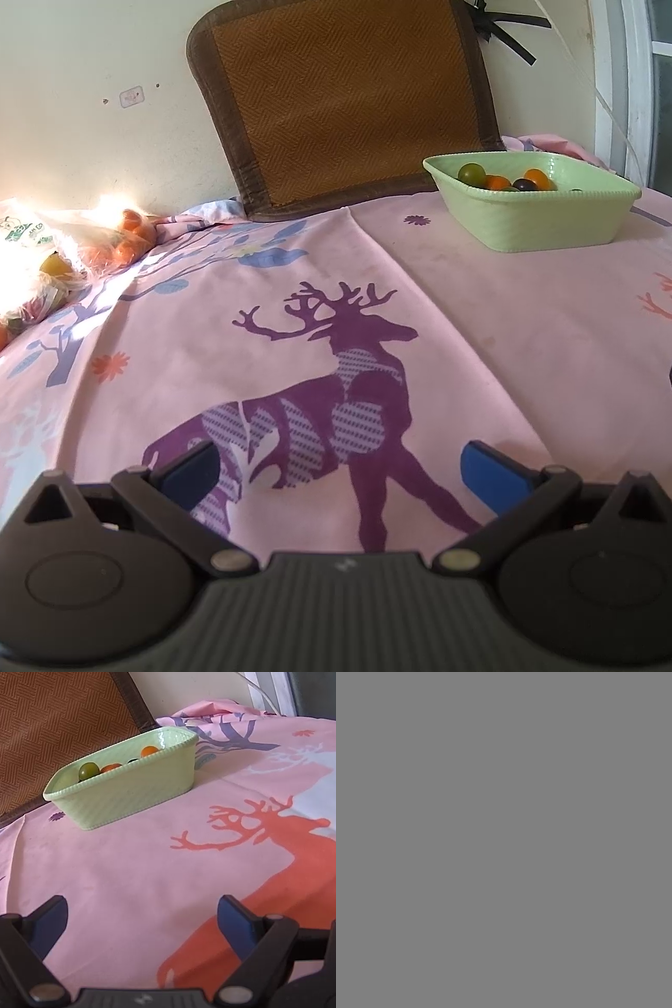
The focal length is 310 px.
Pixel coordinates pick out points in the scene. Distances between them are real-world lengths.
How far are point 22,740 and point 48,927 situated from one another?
1.687 ft

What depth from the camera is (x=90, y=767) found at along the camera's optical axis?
39.2 cm

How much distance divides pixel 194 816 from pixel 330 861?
130 mm

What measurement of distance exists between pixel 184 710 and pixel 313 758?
0.360 metres

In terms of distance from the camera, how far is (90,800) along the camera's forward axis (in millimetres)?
300

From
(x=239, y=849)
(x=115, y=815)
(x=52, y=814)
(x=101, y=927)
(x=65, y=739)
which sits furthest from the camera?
(x=65, y=739)

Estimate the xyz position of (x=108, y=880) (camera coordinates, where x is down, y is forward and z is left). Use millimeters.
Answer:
(30, 237, 44)

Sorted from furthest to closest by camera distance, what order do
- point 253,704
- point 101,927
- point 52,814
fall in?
point 253,704, point 52,814, point 101,927

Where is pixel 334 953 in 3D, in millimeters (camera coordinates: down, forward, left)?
(29, 70, -43)

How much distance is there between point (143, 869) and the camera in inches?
9.31

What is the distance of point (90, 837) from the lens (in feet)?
1.006

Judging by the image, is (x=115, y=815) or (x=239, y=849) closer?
(x=239, y=849)

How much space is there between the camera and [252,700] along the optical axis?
658 millimetres

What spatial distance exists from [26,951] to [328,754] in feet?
1.088

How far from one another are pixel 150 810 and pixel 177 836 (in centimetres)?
7.0

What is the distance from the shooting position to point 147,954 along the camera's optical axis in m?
0.169

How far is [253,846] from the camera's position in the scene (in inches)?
8.60

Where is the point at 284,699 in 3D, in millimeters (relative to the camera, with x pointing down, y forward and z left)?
(-280, 574, -242)

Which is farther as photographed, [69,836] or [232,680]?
[232,680]

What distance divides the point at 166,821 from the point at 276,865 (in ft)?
0.395

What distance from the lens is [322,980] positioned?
5.9 cm

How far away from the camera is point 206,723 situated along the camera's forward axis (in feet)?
1.809

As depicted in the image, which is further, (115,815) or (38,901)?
(115,815)
